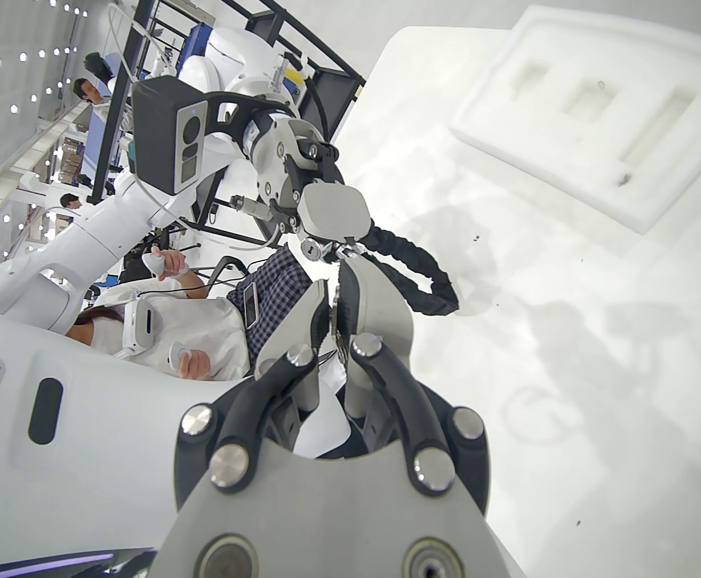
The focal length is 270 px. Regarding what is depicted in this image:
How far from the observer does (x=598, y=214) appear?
0.322 meters

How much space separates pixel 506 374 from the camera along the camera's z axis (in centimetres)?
37.7

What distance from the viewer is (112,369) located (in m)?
0.319

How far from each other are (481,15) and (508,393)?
1.466 meters

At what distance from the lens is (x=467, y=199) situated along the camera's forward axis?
1.439ft

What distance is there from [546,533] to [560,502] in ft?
0.152

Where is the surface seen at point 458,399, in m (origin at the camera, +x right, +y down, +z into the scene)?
(0.163, 0.170, 0.418)

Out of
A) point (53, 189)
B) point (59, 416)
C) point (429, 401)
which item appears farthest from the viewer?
point (53, 189)

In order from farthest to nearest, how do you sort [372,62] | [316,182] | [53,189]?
[53,189] > [372,62] > [316,182]

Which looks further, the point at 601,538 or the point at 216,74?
the point at 601,538

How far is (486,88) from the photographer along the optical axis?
397 millimetres

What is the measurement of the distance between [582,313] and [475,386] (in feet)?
0.559

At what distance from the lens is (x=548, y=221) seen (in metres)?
0.360

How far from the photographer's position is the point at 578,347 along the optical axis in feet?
1.067

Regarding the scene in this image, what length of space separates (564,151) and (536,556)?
510mm

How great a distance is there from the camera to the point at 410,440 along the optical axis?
0.208ft

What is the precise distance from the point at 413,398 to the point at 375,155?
61.8 cm

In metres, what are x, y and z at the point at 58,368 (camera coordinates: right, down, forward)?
(-0.327, 0.090, 0.278)

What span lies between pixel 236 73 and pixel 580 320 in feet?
1.554

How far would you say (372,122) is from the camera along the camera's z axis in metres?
0.613

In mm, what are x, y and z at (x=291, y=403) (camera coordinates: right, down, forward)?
(-18, 34, 79)

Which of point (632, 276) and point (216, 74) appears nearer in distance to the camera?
point (216, 74)
